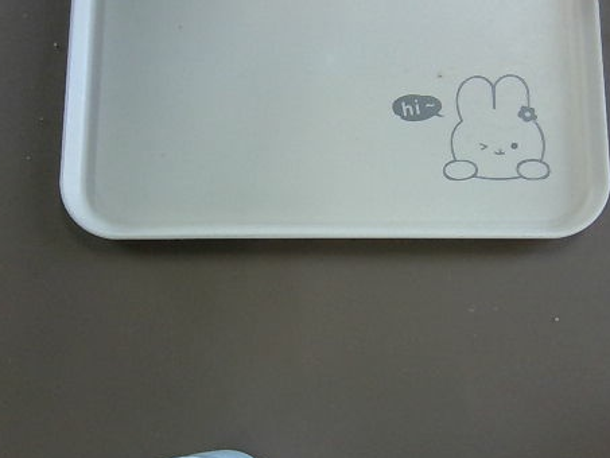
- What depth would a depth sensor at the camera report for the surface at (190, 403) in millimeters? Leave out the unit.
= 342
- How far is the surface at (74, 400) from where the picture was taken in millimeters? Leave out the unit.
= 347
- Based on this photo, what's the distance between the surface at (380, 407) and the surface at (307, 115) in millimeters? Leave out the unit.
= 172
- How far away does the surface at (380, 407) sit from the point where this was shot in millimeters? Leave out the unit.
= 335
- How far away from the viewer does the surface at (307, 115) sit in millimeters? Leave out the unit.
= 369
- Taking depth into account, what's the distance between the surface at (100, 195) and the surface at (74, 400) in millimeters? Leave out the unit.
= 117
